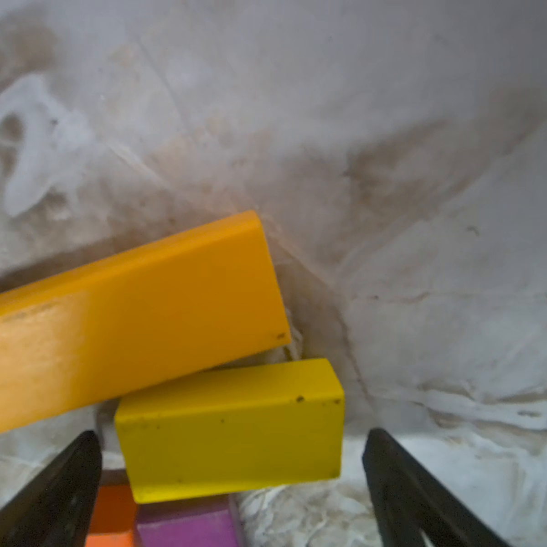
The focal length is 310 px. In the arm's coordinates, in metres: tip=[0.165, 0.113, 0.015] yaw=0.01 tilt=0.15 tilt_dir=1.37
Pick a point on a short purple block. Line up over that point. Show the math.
Short purple block: at (186, 525)
Spot straight below the gripper: (236, 446)
Gap right in the picture ≈ -0.015 m
Gap up in the picture ≈ -0.022 m
Picture right, in the arm's axes = (cos(yaw), sin(yaw)) = (cos(0.01), sin(0.01)) = (1.000, 0.010)
Picture up, in the arm's axes = (-sin(yaw), cos(yaw)) = (-0.010, 1.000)
Move = gap right * picture right + gap up * picture up = -0.015 * (1.000, 0.010) + (-0.022) * (-0.010, 1.000) = (-0.015, -0.022) m
Target = tip + move = (0.165, 0.113) + (-0.015, -0.022) = (0.150, 0.091) m
Distance to move = sqrt((-0.015)^2 + (-0.022)^2) = 0.027 m
Lined up already (within 0.02 m)? 0.027 >= 0.02, so no
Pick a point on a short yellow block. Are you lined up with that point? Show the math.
Short yellow block: at (229, 430)
Spot straight below the gripper: (236, 446)
Gap right in the picture ≈ -0.002 m
Gap up in the picture ≈ 0.013 m
Picture right, in the arm's axes = (cos(yaw), sin(yaw)) = (cos(0.01), sin(0.01)) = (1.000, 0.010)
Picture up, in the arm's axes = (-sin(yaw), cos(yaw)) = (-0.010, 1.000)
Move = gap right * picture right + gap up * picture up = -0.002 * (1.000, 0.010) + 0.013 * (-0.010, 1.000) = (-0.002, 0.013) m
Target = tip + move = (0.165, 0.113) + (-0.002, 0.013) = (0.163, 0.126) m
Distance to move = sqrt((-0.002)^2 + 0.013^2) = 0.013 m
Lined up (within 0.02 m)? 0.013 < 0.02, so yes
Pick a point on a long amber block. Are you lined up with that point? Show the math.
Long amber block: at (86, 327)
Spot straight below the gripper: (236, 446)
Gap right in the picture ≈ -0.035 m
Gap up in the picture ≈ 0.044 m
Picture right, in the arm's axes = (cos(yaw), sin(yaw)) = (cos(0.01), sin(0.01)) = (1.000, 0.010)
Picture up, in the arm's axes = (-sin(yaw), cos(yaw)) = (-0.010, 1.000)
Move = gap right * picture right + gap up * picture up = -0.035 * (1.000, 0.010) + 0.044 * (-0.010, 1.000) = (-0.035, 0.044) m
Target = tip + move = (0.165, 0.113) + (-0.035, 0.044) = (0.130, 0.157) m
Distance to move = sqrt((-0.035)^2 + 0.044^2) = 0.056 m
Lined up (within 0.02 m)? 0.056 >= 0.02, so no
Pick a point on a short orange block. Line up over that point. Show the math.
Short orange block: at (110, 515)
Spot straight below the gripper: (236, 446)
Gap right in the picture ≈ -0.039 m
Gap up in the picture ≈ -0.021 m
Picture right, in the arm's axes = (cos(yaw), sin(yaw)) = (cos(0.01), sin(0.01)) = (1.000, 0.010)
Picture up, in the arm's axes = (-sin(yaw), cos(yaw)) = (-0.010, 1.000)
Move = gap right * picture right + gap up * picture up = -0.039 * (1.000, 0.010) + (-0.021) * (-0.010, 1.000) = (-0.039, -0.021) m
Target = tip + move = (0.165, 0.113) + (-0.039, -0.021) = (0.126, 0.092) m
Distance to move = sqrt((-0.039)^2 + (-0.021)^2) = 0.044 m
Lined up already (within 0.02 m)? 0.044 >= 0.02, so no
